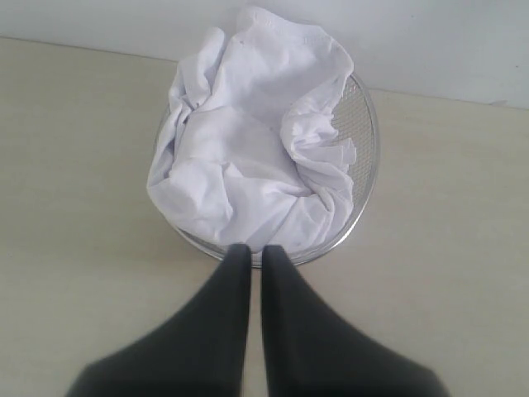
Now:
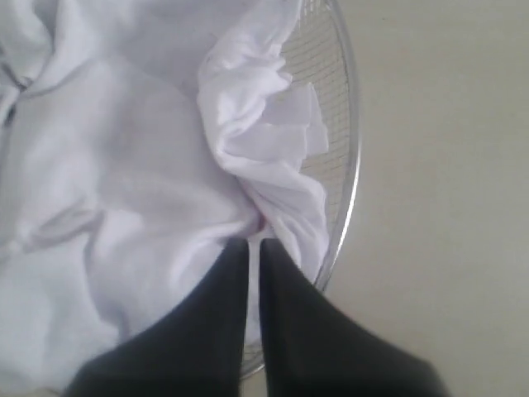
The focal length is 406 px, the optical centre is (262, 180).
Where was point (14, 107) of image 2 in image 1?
[188, 116]
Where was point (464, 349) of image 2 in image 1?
[457, 329]
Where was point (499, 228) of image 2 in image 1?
[489, 255]
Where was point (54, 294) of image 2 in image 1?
[209, 178]
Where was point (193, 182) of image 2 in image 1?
[274, 166]
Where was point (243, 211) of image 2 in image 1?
[302, 185]
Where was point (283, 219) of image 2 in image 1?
[326, 189]
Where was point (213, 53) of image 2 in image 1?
[293, 107]
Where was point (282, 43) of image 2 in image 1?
[332, 108]
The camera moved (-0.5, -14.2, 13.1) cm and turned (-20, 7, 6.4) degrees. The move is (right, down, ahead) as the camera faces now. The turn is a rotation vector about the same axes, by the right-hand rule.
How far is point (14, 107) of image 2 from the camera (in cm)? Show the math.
In image 1: (188, 116)
Lens distortion: small
Without the rotation = (188, 116) rotated by (20, -7, -6.4) degrees = (105, -36)
Parallax in y = -36 - 107 = -143 px
Pixels from centre = -36 - 180 = -216 px
Depth = (focal length × move down - pixels from centre × move ahead) / parallax = (406 × (-14.2) - (-216) × 13.1) / (-143) = (-5765.2 - (-2829.6)) / (-143) = -2935.6 / (-143) = 20.5 cm
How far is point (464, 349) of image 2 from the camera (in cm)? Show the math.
In image 1: (457, 329)
Lens distortion: small
Without the rotation = (457, 329) rotated by (20, -7, -6.4) degrees = (397, 160)
Parallax in y = 160 - 349 = -189 px
Pixels from centre = 160 - 180 = -20 px
Depth = (focal length × move down - pixels from centre × move ahead) / parallax = (406 × (-14.2) - (-20) × 13.1) / (-189) = (-5765.2 - (-262)) / (-189) = -5503.2 / (-189) = 29.1 cm
